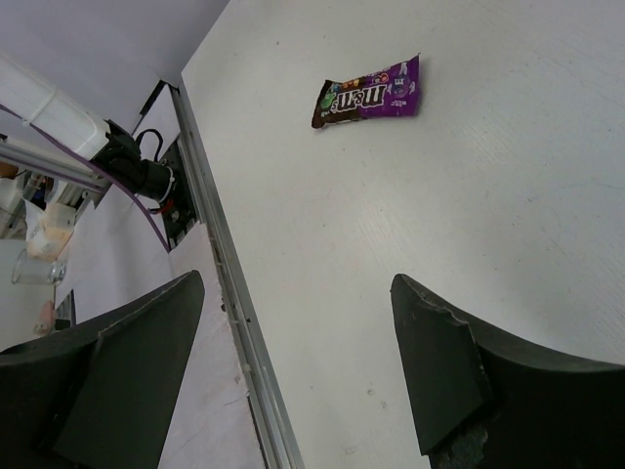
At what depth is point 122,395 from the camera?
0.086m

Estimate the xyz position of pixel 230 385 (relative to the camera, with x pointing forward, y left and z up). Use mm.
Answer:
(451, 97, -172)

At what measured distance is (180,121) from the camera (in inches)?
29.54

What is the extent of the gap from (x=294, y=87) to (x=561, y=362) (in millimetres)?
519

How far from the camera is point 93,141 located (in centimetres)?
54.6

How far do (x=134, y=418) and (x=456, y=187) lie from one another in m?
0.304

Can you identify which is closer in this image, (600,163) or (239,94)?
(600,163)

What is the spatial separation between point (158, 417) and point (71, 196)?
1144 millimetres

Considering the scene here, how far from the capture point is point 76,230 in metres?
1.011

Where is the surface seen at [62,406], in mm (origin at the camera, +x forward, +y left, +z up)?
(65, 43, -29)

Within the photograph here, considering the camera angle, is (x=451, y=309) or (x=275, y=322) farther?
(x=275, y=322)

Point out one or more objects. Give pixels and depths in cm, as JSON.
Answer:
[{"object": "metal rail", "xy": [232, 312], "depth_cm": 49.1}]

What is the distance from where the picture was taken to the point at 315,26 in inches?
20.87

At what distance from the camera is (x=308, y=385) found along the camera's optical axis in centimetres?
38.0

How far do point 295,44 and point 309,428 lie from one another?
502 millimetres

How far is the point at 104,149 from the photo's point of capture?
1.844ft

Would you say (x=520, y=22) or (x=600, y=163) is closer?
(x=600, y=163)

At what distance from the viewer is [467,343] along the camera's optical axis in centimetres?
8.1
